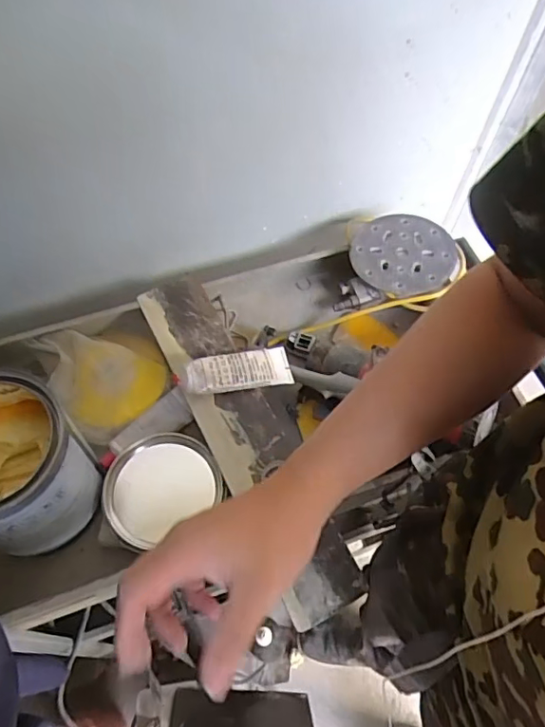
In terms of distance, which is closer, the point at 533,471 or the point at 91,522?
the point at 533,471

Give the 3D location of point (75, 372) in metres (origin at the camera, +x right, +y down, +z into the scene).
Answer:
(-0.262, 0.012, 0.729)

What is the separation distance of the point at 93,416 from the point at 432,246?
0.519 meters

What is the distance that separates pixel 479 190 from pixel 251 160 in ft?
1.506

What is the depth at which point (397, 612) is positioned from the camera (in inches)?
22.35

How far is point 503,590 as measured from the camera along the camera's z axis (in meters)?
0.322

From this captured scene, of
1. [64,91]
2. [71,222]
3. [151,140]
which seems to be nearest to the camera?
[64,91]

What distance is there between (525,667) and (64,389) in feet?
1.994

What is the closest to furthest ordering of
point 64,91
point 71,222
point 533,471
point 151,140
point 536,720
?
point 536,720
point 533,471
point 64,91
point 151,140
point 71,222

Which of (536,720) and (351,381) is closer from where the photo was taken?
(536,720)

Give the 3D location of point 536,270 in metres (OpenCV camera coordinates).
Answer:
(0.166, -0.059, 0.344)

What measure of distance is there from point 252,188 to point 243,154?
6.0 centimetres

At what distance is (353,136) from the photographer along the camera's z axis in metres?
0.751

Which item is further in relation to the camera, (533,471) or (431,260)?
(431,260)

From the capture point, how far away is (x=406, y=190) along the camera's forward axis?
855 mm

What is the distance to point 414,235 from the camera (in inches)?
30.75

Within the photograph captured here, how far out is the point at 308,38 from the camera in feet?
2.004

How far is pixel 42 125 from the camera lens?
673 millimetres

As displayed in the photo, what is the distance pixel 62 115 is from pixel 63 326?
261 millimetres

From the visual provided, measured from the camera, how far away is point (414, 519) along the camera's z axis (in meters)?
0.502

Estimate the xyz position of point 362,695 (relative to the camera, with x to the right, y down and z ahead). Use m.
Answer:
(0.186, 0.689, 1.140)

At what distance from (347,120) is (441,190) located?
0.229 meters

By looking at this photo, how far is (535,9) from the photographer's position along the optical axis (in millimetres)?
663
